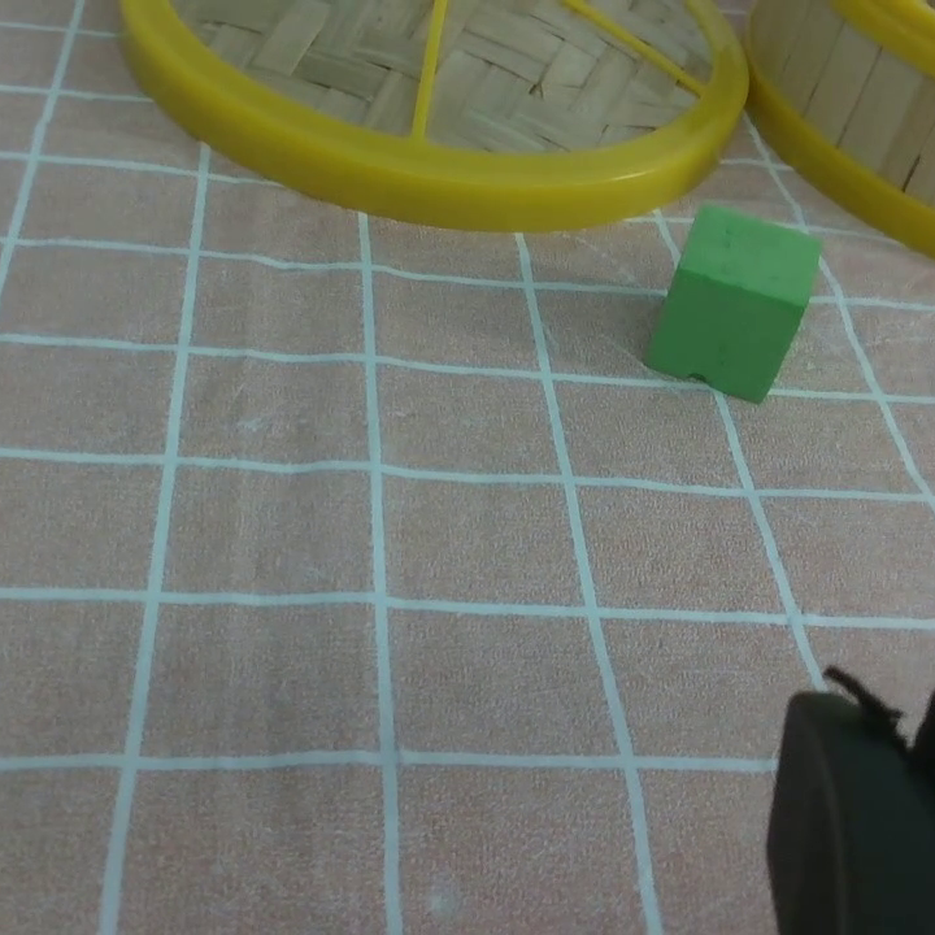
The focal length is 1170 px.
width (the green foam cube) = 33 mm
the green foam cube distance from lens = 289 mm
